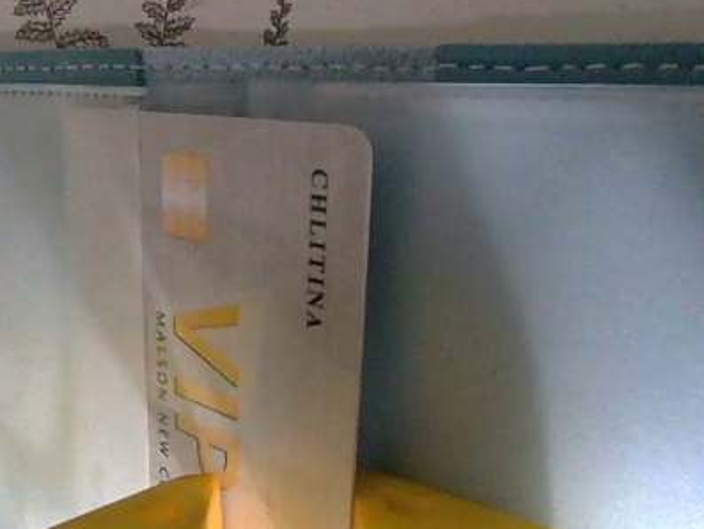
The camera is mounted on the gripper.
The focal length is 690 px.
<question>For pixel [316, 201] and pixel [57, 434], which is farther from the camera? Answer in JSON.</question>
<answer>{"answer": "pixel [57, 434]"}</answer>
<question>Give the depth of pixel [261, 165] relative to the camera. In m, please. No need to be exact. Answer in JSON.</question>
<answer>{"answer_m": 0.09}</answer>
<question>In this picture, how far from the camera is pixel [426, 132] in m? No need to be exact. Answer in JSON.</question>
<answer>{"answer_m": 0.08}</answer>
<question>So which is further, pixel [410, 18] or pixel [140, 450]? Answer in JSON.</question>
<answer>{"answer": "pixel [140, 450]"}</answer>
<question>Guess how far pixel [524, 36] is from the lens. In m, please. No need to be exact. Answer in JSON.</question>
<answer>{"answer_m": 0.08}</answer>
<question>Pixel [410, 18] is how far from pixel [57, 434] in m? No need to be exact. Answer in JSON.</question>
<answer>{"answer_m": 0.09}</answer>
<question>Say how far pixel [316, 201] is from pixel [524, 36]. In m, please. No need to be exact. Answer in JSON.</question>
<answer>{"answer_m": 0.03}</answer>
